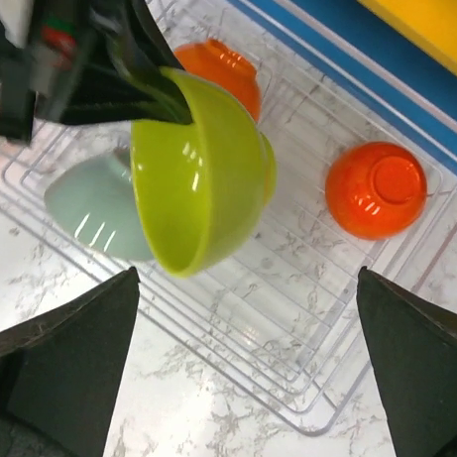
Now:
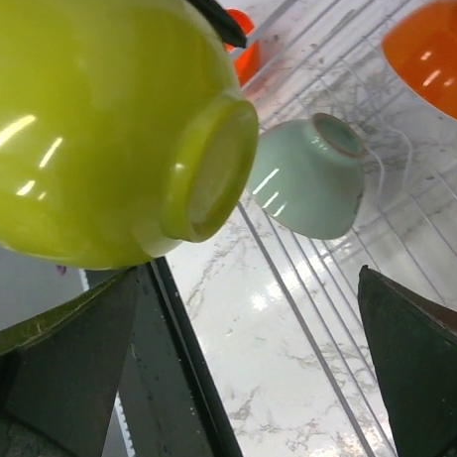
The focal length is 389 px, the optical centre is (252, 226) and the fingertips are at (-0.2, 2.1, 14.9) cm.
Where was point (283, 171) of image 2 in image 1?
[100, 207]
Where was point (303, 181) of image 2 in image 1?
[121, 211]
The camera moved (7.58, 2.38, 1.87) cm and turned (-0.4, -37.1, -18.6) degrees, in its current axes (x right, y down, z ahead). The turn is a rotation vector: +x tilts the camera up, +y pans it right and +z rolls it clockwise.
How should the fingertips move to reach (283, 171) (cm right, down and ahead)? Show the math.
Match in image 1: (100, 207)
Lens distortion: small
Corrected for the turn = (100, 207) rotated by (0.4, 37.1, 18.6) degrees = (372, 200)
Shift in x = 372 - 283 = 89 px
Pixels from centre = 372 - 252 = 120 px
Depth = (focal length * move right - pixels from centre * move ahead) / shift = (389 * 7.58 - 120 * 1.87) / 89 = (2948.62 - 224.4) / 89 = 2724.22 / 89 = 30.6 cm
Right of the camera = (x - centre x) * depth / focal length = (283 - 252) * 30.6 / 389 = 2.4 cm
Down from the camera = (y - centre y) * depth / focal length = (171 - 226) * 30.6 / 389 = -4.3 cm
Offset = (right, down, depth) - fingertips = (2.4, -4.3, 30.6) - (-0.2, 2.1, 14.9) = (2.6, -6.4, 15.7) cm
If I closed now, would that point be between the fingertips? no
